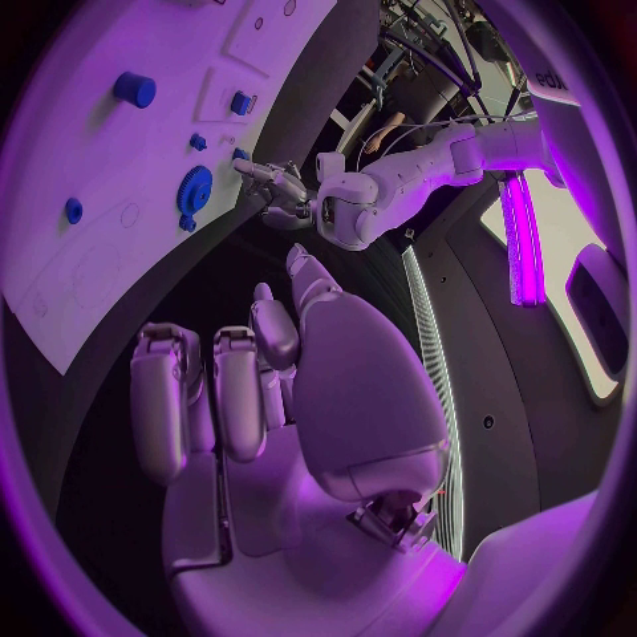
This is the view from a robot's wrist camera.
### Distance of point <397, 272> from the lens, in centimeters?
About 233.2 cm from the camera.

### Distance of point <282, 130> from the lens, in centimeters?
About 31.7 cm from the camera.

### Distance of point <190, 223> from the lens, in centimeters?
About 21.1 cm from the camera.

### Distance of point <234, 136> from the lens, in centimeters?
About 19.8 cm from the camera.

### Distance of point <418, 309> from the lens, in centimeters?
About 205.0 cm from the camera.

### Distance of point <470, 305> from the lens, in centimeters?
About 139.2 cm from the camera.

